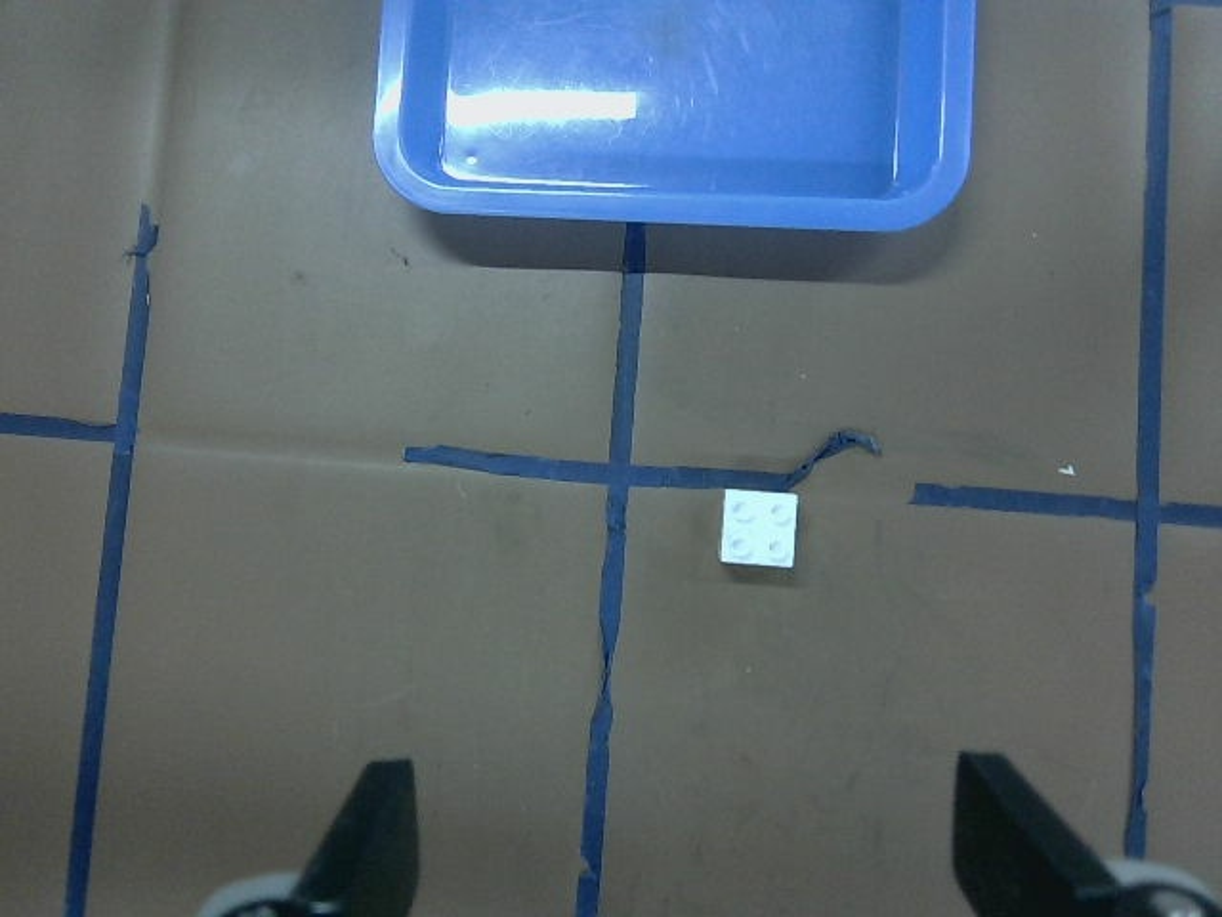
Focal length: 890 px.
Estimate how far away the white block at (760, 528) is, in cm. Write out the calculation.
Real span ≈ 3.2 cm
Edge pixels: (722, 525), (794, 531)
Apparent span = √((794 - 722)² + (531 - 525)²) = 72 px
Depth = focal length × real span / apparent span = 890 × 3.2 / 72 = 39.6 cm
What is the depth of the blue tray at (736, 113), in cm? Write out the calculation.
Real span ≈ 26.2 cm
Edge pixels: (375, 115), (969, 115)
Apparent span = 969 - 375 = 594 px
Depth = focal length × real span / apparent span = 890 × 26.2 / 594 = 39.3 cm
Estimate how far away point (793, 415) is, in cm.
41.2
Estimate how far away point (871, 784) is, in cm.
39.8
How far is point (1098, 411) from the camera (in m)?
0.405
